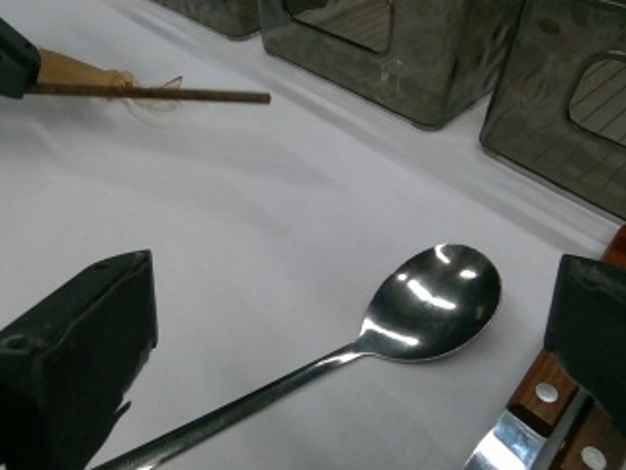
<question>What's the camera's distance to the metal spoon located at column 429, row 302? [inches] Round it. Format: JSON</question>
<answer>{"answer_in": 6}</answer>
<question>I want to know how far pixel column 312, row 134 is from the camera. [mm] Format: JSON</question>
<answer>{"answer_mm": 232}</answer>
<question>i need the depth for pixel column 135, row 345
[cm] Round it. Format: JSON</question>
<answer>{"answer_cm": 7}</answer>
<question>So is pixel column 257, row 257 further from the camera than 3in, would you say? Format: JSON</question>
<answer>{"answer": true}</answer>
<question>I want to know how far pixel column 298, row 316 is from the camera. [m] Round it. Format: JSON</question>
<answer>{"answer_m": 0.16}</answer>
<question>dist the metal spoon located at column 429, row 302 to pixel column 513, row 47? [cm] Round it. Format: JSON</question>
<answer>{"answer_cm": 11}</answer>
